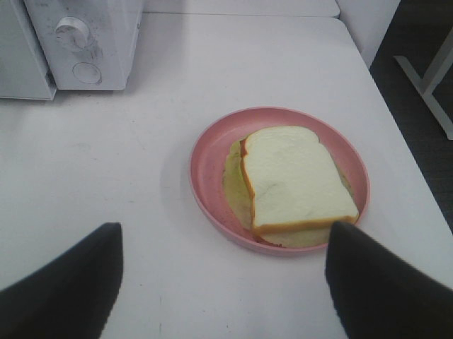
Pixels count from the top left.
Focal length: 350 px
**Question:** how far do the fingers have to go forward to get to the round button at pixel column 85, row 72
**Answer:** Around 39.2 cm forward.

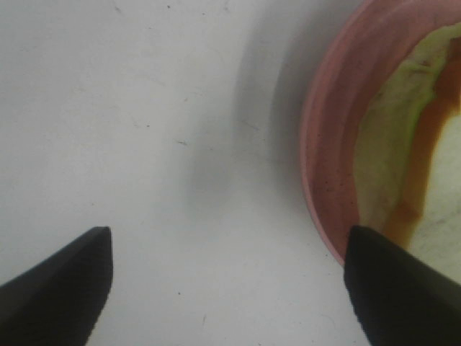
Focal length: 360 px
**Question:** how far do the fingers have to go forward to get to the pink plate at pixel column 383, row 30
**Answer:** Around 11.5 cm forward.

